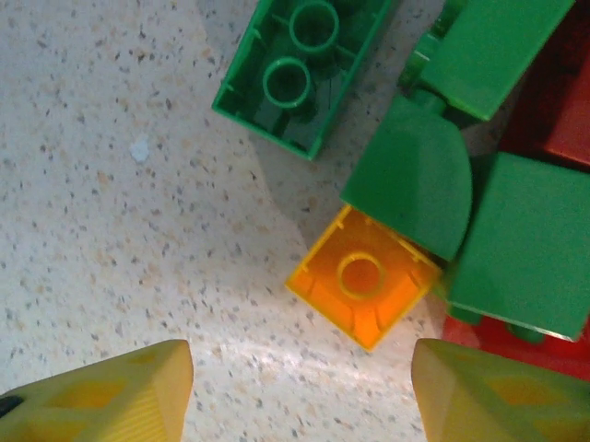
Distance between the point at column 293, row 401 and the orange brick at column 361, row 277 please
~6.2 cm.
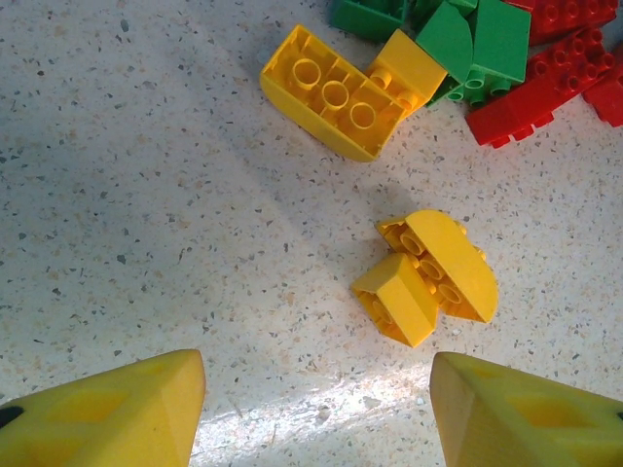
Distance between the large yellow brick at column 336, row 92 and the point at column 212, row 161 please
~6.6 cm.
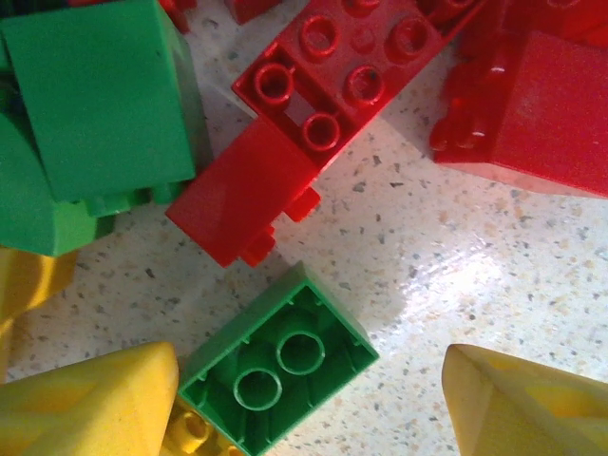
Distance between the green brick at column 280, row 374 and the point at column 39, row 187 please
~7.7 cm.
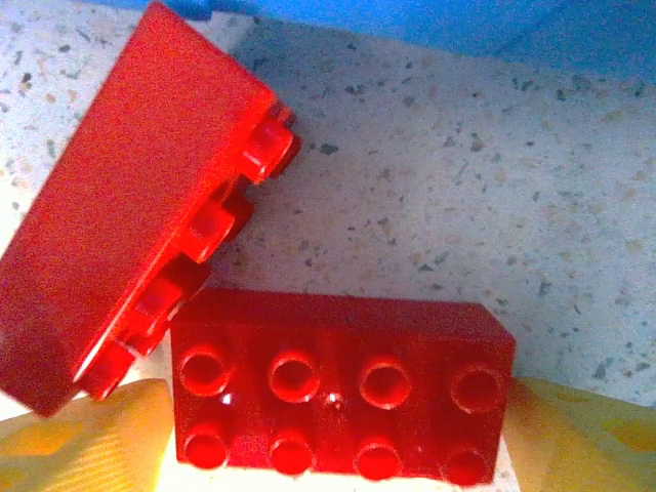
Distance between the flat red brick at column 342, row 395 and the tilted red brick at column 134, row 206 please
~4.7 cm.
